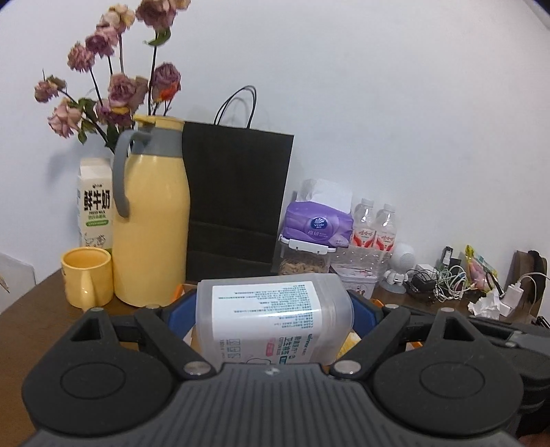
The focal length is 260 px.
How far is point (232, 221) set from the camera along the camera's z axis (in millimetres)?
514

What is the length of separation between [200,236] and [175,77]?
0.318 m

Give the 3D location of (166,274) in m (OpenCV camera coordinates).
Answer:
(-0.177, 0.073, 0.397)

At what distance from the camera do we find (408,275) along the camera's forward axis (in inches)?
26.55

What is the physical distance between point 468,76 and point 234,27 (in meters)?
0.766

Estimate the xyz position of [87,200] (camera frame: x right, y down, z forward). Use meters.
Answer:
(-0.363, -0.057, 0.403)

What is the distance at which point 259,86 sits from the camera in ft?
1.810

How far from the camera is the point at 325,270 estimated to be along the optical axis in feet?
1.715

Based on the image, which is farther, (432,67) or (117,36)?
(432,67)

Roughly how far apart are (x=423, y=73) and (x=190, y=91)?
0.658 m

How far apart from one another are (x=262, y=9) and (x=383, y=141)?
485mm

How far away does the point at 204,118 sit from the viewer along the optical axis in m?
0.560

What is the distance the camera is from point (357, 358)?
0.212ft

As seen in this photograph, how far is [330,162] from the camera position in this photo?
24.04 inches

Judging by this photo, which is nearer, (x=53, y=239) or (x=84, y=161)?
(x=84, y=161)

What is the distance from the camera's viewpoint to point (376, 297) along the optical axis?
59.2 cm

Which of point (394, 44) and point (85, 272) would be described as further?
point (394, 44)

